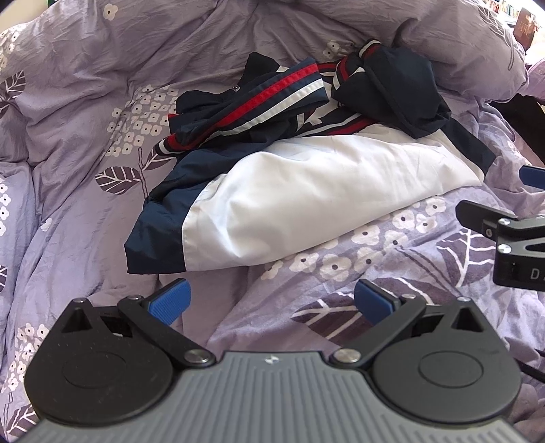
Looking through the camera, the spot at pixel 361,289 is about 118 millimeters away.
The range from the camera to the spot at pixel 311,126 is 311 millimeters.
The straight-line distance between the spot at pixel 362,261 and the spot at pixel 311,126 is 206 millimeters.
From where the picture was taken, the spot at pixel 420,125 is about 245 millimeters away.
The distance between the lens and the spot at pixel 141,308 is 82 millimeters.
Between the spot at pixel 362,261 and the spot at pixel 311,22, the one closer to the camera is the spot at pixel 362,261.
